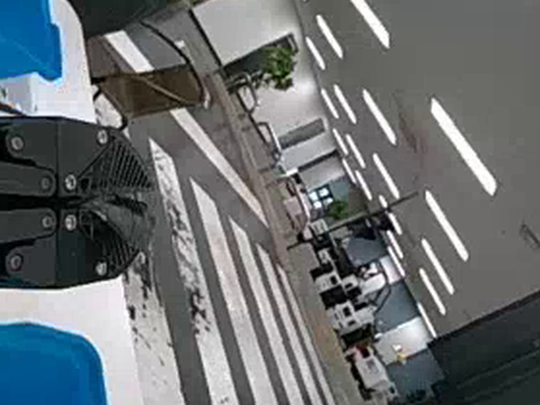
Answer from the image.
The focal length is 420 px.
please estimate depth for the surface at (287,396)
I need it in metres.
3.81

Nearer to camera: the surface at (438,24), or the surface at (2,371)?
surface at (2,371)

Tell me how far it is between the surface at (2,371) and the surface at (438,24). I need it in metres.
4.28

how far is it the surface at (403,103) to the surface at (500,212)
I need it in metres.
2.09

Which sits further from the lens, the surface at (403,103) or the surface at (500,212)?
surface at (403,103)

How far is the surface at (463,239) away from the surface at (287,396)? I need it in metres.
3.60

